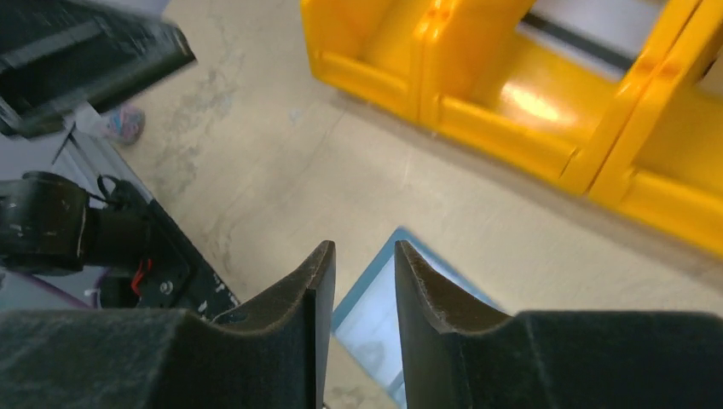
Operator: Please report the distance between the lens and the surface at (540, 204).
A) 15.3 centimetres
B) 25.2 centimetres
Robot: B) 25.2 centimetres
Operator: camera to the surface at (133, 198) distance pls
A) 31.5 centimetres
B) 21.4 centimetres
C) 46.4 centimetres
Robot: C) 46.4 centimetres
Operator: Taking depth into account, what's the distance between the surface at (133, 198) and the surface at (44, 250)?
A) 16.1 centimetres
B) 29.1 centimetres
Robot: A) 16.1 centimetres
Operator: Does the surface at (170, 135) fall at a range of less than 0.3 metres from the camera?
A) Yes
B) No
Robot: B) No
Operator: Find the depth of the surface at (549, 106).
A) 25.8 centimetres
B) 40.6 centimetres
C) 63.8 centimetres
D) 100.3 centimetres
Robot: A) 25.8 centimetres
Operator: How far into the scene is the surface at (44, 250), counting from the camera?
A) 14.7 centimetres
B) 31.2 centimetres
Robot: B) 31.2 centimetres
